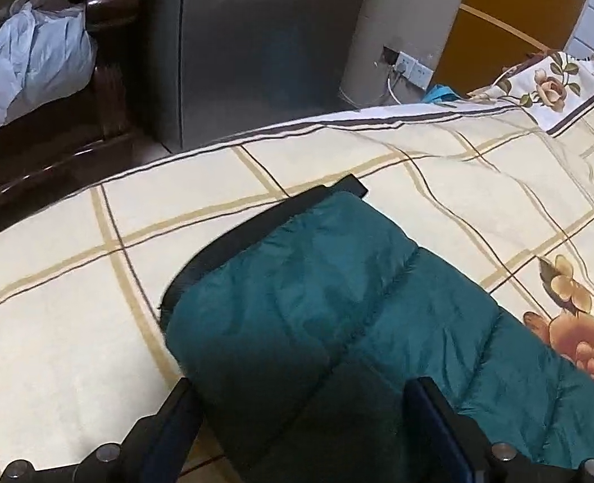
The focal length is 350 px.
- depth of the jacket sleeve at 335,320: 4.5 in.
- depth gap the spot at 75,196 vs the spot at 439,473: 3.9 in.
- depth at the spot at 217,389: 3.9 in.
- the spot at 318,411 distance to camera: 3.8 in.
